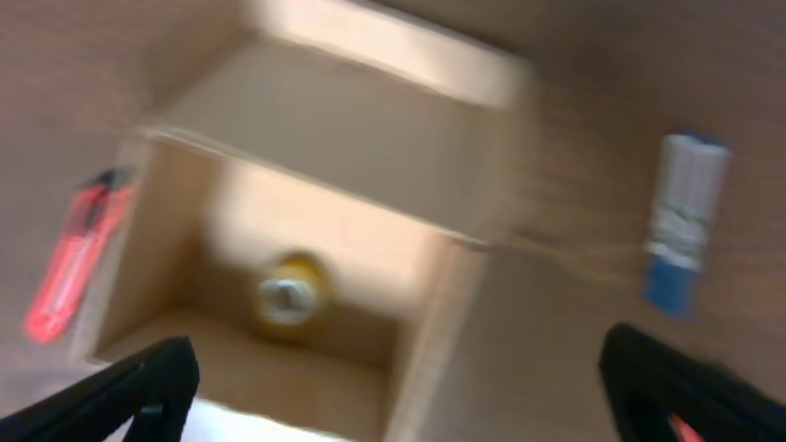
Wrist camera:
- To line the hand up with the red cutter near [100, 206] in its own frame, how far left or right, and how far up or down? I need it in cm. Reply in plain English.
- The alignment correction needed for the red cutter near [100, 206] in the end effector's frame is 23.1 centimetres to the left and 5.0 centimetres down.
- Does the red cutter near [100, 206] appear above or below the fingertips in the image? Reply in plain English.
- The red cutter near [100, 206] appears above the fingertips in the image.
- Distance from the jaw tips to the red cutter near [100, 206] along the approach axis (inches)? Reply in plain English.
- Depth-wise, along the approach, the red cutter near [100, 206] lies in front of the fingers by 8.5 inches.
